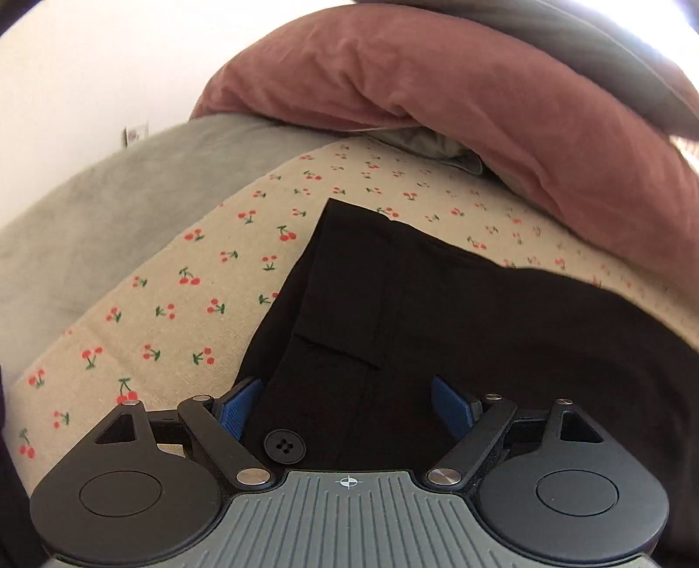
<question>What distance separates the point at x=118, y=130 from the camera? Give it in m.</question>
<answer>0.709 metres</answer>
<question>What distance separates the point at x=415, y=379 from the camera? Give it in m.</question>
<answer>0.144 metres</answer>
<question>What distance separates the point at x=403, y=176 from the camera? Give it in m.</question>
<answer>0.319 metres</answer>
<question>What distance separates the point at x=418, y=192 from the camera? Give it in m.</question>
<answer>0.298 metres</answer>
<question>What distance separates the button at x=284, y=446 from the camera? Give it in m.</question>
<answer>0.113 metres</answer>
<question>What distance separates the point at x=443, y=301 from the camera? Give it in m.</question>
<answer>0.178 metres</answer>
